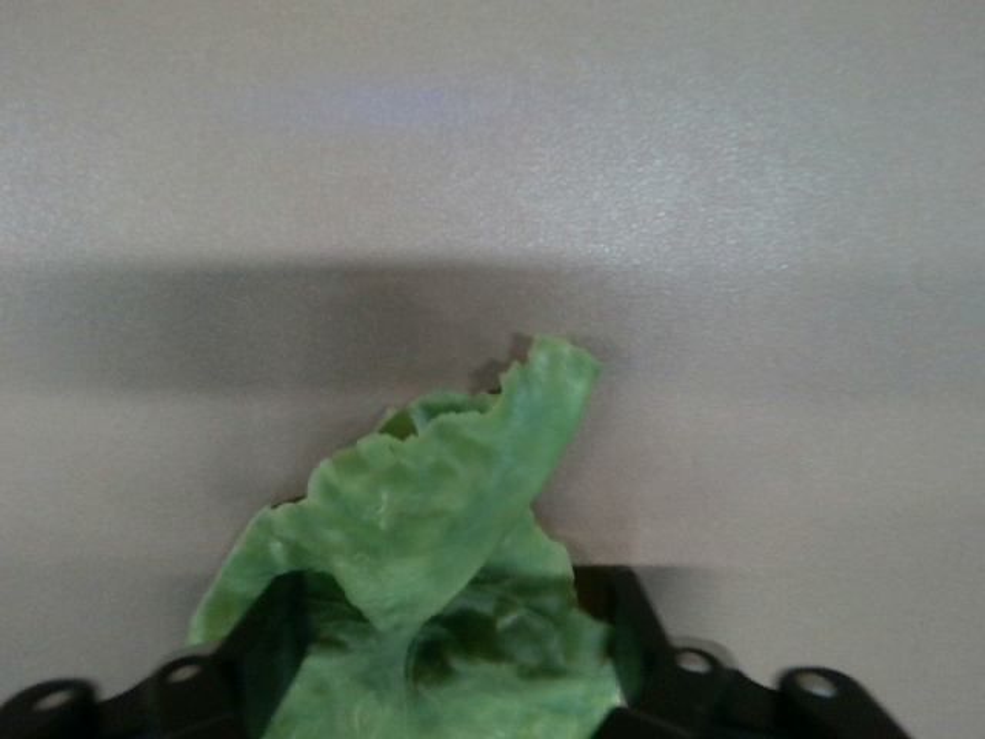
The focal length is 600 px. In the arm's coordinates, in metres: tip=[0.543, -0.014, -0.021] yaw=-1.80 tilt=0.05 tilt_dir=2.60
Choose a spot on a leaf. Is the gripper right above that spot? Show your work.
Leaf: pixel (433, 539)
Where the gripper would land: (457, 588)
Offset right in the picture: about -0.002 m
Offset up in the picture: about 0.027 m
Picture right, in the arm's axes = (cos(yaw), sin(yaw)) = (cos(-1.80), sin(-1.80)) = (-0.227, -0.974)
Picture up, in the arm's axes = (-sin(yaw), cos(yaw)) = (0.974, -0.227)
Move = offset right * picture right + offset up * picture up = -0.002 * (-0.227, -0.974) + 0.027 * (0.974, -0.227) = (0.027, -0.004) m
Target = tip + move = (0.543, -0.014) + (0.027, -0.004) = (0.570, -0.018) m
Length of the move = sqrt(0.027^2 + (-0.004)^2) = 0.027 m
Lined up (within 0.02 m)? 0.027 >= 0.02, so no
